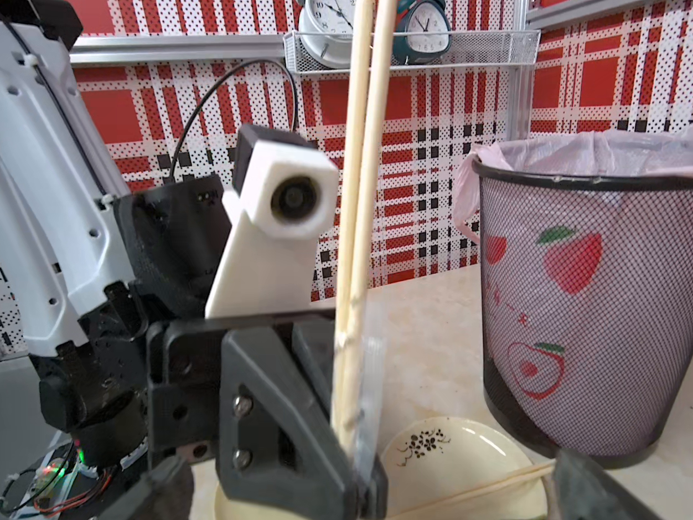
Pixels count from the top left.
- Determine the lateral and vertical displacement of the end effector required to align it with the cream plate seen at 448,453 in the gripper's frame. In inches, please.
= right by 3.2, down by 9.7
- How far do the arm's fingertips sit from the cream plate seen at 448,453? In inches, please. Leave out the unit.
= 13.2
